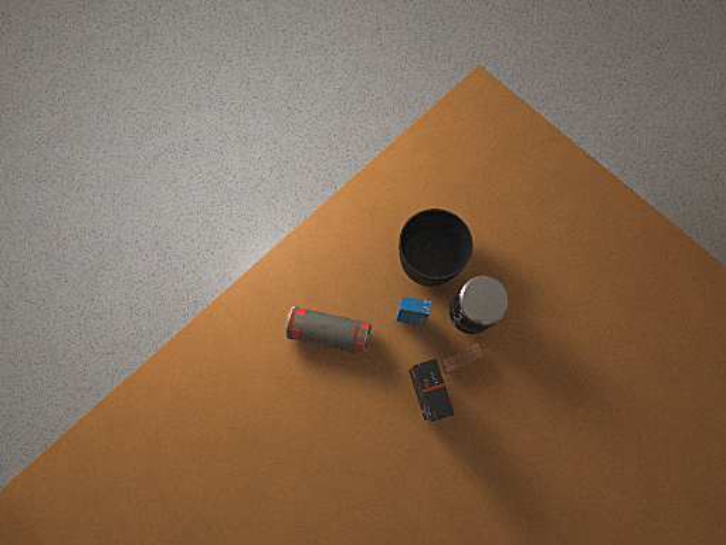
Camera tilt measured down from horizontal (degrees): 75
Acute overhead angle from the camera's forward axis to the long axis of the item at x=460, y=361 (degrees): 68
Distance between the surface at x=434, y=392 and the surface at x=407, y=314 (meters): 0.127
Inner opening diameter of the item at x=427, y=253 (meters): 0.111
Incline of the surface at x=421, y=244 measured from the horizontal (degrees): 0
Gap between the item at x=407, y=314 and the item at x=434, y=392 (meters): 0.065
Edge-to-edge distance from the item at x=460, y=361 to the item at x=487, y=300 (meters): 0.017
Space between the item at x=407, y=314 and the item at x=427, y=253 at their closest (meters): 0.042
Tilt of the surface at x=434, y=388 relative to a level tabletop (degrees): 0
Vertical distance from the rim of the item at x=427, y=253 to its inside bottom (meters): 0.077
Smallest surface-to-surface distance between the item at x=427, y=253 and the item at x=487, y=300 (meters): 0.022
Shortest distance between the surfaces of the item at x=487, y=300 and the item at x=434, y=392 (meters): 0.079
